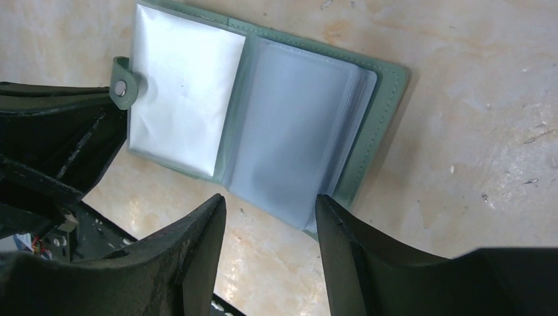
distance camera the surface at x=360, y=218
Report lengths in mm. 158 mm
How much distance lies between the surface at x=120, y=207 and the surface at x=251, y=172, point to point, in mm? 168 mm
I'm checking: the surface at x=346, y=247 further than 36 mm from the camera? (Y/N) Y
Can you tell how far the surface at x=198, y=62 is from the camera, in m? 0.160 m
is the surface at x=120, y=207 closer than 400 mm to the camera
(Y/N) Y
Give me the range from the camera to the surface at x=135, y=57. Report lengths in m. 0.161 m
